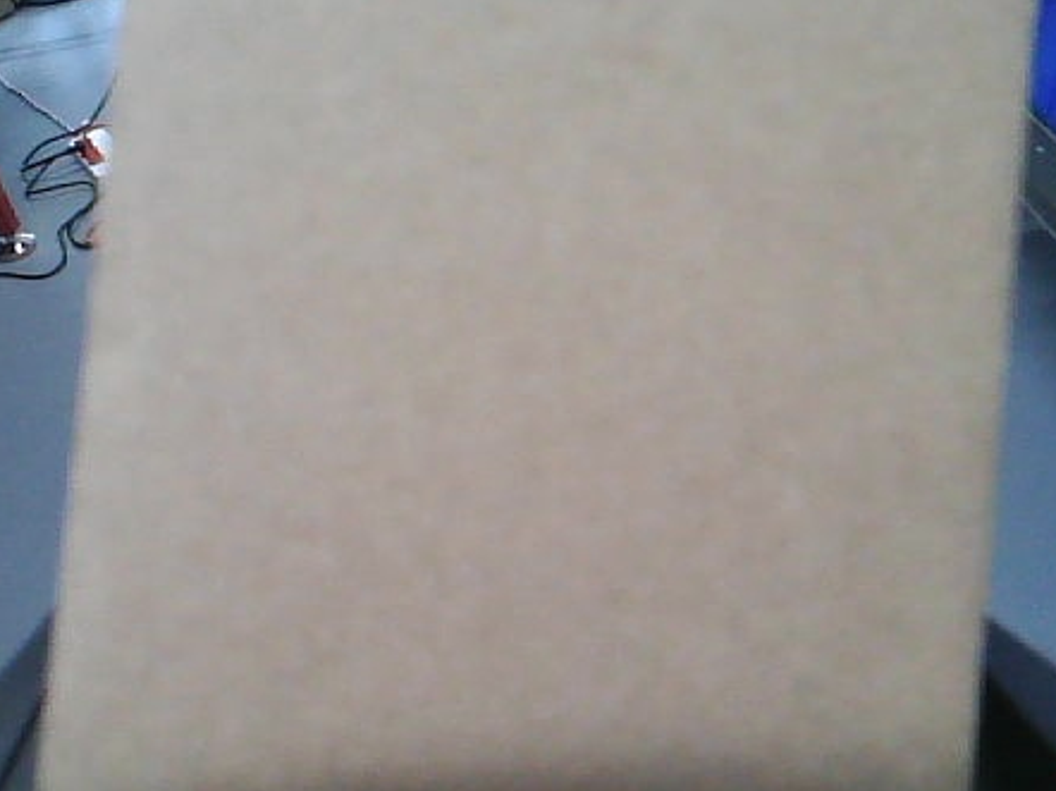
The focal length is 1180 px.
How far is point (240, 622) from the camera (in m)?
0.072
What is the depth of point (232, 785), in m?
0.073
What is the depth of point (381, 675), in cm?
7.2
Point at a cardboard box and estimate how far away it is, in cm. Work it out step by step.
Position in the image: (548, 333)
Edge pixels: (91, 318), (1000, 393)
Apparent size = √((1000 − 91)² + (393 − 318)²) = 912 px
Actual size ≈ 5.6 cm
Distance = focal length × actual size / apparent size = 1180 × 5.6 / 912 = 7.2 cm
